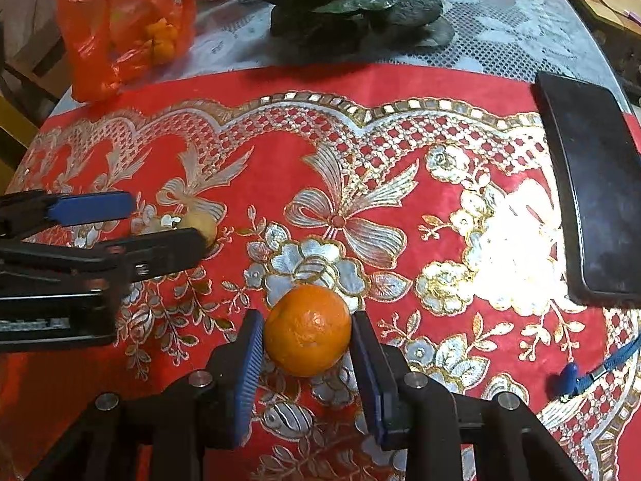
The physical width of the orange seen at (307,333) comes out to 3.0 cm.
Given the small brownish round fruit seen at (198,219) and the orange seen at (307,333), the farther one from the lens is the small brownish round fruit.
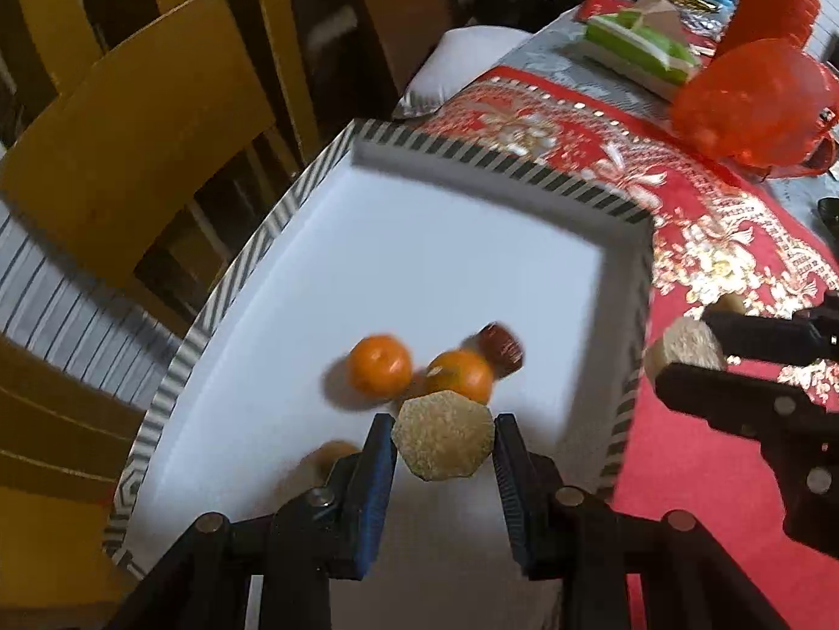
The physical width of the beige hexagonal fruit slice seen at (442,433) comes out to 3.1 cm.
Given the beige hexagonal fruit slice seen at (442,433) and the white tray seen at (418,237), the farther one from the lens is the white tray.
